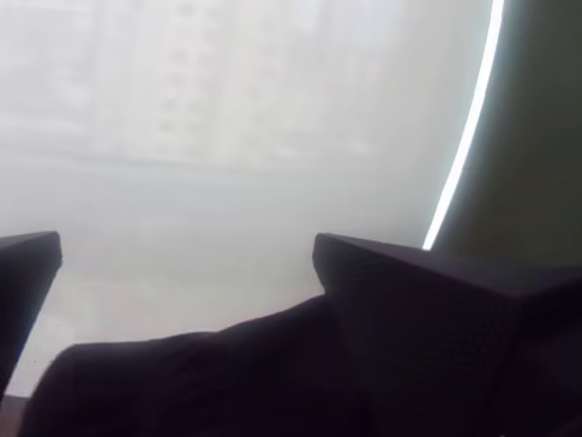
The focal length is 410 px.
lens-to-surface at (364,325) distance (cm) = 9
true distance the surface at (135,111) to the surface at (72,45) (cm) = 10
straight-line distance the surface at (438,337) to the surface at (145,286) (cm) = 51
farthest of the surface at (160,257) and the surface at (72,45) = surface at (160,257)
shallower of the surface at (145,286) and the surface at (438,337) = surface at (438,337)
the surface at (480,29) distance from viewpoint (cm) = 52
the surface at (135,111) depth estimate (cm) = 41
